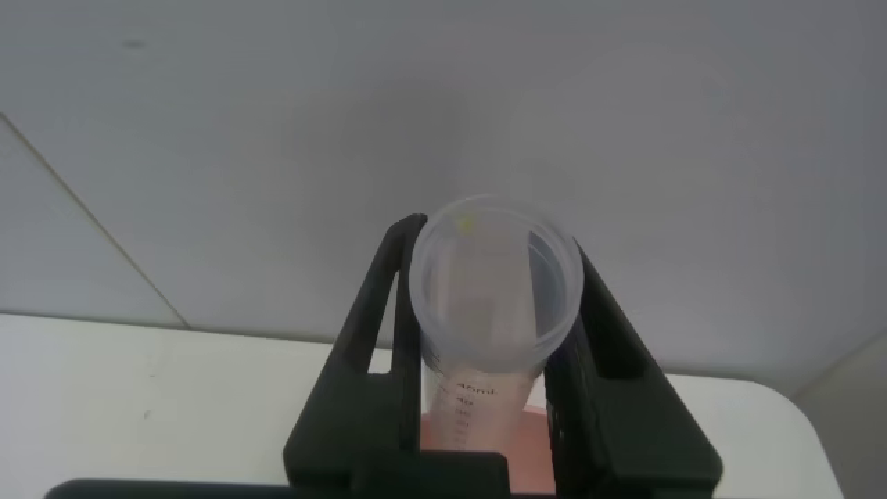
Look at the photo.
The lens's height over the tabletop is 25.8cm.
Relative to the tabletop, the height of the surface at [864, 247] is 11.3cm.
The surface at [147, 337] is 0.0cm above the tabletop.
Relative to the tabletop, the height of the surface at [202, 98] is 17.2cm.
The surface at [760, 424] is 0.0cm above the tabletop.
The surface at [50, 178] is 12.8cm above the tabletop.
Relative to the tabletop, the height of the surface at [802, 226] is 12.3cm.
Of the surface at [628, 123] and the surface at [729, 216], the surface at [628, 123] is higher.
